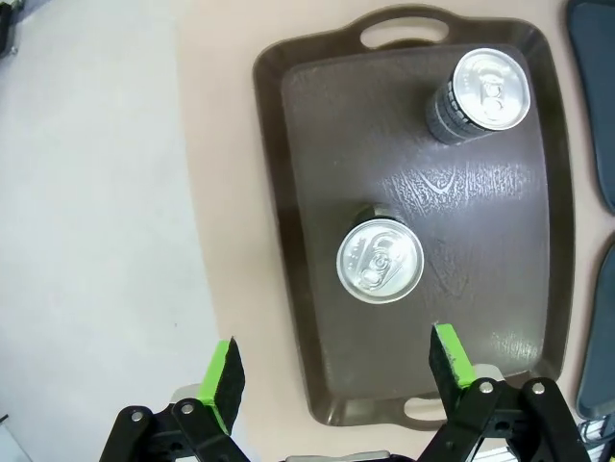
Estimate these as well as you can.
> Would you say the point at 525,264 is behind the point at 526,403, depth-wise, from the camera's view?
yes
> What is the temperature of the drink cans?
The photo cannot show that.
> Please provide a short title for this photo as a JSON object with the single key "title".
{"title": "Robotic Gripper Above a Tabletop"}
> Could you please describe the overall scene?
The photo looks down on a brown tray with two handle openings, which holds two cans with silver tops. Black gripper fingers with bright green parts extend in from the bottom edge. The tray rests on a beige surface, with a pale area to the left and dark blue objects partly visible along the right edge.
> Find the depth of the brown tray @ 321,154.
around 313 mm
